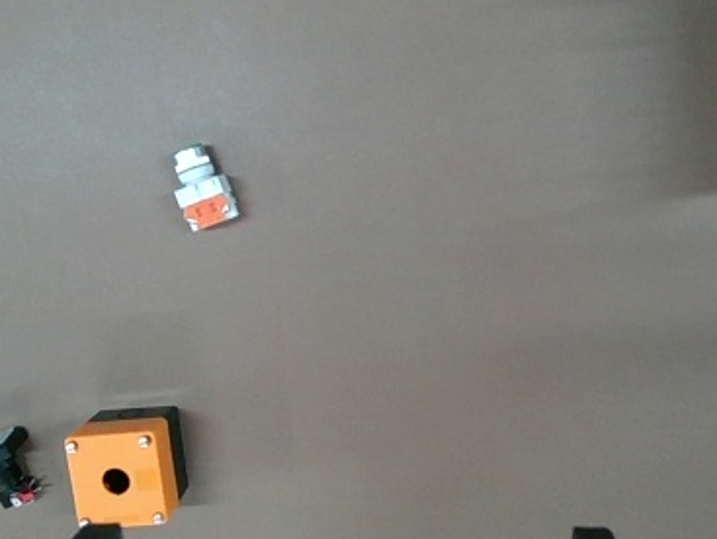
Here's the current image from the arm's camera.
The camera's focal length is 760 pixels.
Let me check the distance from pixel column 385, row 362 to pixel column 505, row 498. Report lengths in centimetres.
15.8
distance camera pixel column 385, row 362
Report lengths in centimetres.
62.9
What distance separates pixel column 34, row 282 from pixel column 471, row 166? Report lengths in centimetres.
37.1
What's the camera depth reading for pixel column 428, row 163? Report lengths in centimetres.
60.3
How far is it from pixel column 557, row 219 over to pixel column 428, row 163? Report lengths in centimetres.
11.3
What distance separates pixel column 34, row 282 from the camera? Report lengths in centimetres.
63.6
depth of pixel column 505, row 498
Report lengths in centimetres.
64.1
